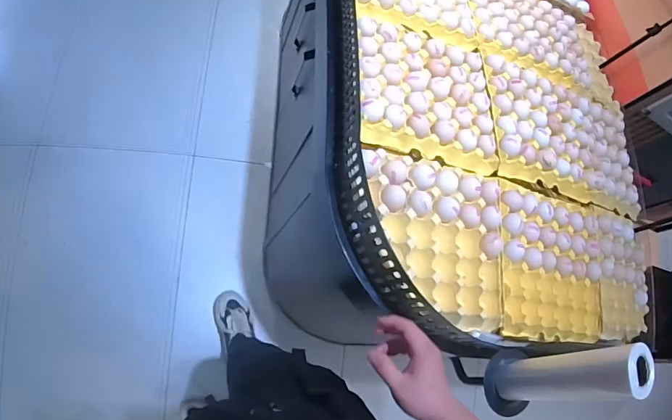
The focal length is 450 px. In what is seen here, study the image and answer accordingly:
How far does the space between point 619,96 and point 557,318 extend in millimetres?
749

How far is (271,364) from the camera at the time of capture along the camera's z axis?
0.70 m

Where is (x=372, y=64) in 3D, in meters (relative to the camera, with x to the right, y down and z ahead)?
(0.074, -0.261, 0.775)

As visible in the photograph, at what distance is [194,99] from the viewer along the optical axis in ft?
5.41

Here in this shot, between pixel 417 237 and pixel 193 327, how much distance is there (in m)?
0.99

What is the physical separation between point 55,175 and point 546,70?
1617 mm

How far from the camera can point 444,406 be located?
483mm

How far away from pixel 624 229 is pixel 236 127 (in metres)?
1.35

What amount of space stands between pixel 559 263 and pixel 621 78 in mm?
711

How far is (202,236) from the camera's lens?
152.1cm

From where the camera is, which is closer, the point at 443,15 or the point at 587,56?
the point at 443,15

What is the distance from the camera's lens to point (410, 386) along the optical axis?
49.7cm

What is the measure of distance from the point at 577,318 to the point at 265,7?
1751 mm

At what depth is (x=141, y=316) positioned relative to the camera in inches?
54.99

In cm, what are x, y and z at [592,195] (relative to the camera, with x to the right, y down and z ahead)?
(59.7, -6.4, 91.4)

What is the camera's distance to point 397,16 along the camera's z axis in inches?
34.59

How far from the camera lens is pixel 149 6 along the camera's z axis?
1684 millimetres

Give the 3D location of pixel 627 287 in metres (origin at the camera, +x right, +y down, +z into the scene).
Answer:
(0.721, 0.135, 0.908)

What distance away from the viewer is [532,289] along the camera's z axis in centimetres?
79.7
